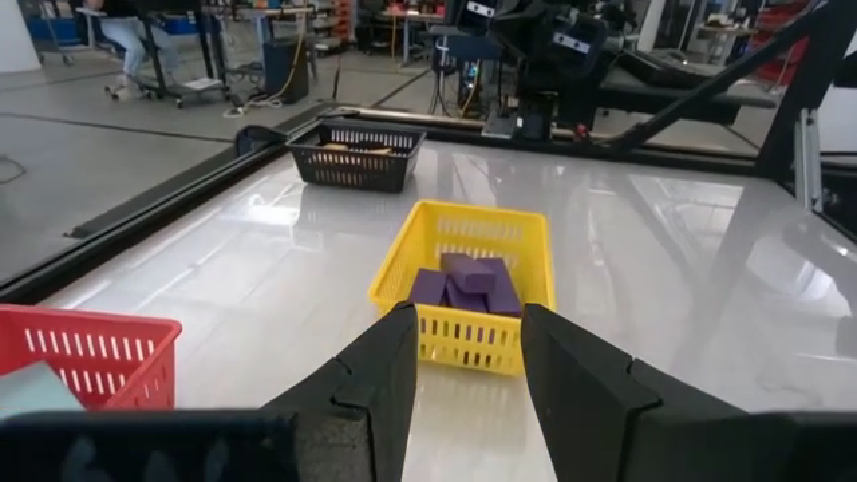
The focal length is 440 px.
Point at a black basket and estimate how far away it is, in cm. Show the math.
Position in the image: (355, 168)
Edge pixels: (289, 147), (415, 162)
Apparent size = sqrt((415 - 289)^2 + (162 - 147)^2) = 127 px
Actual size: about 16.1 cm
Depth = focal length * actual size / apparent size = 440 * 16.1 / 127 = 55.8 cm
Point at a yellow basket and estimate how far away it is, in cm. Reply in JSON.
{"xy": [469, 339], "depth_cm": 27.8}
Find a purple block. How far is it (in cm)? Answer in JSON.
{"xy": [472, 275], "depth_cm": 32.8}
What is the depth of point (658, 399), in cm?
6.1
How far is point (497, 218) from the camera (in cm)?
39.8
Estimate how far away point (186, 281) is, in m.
0.37
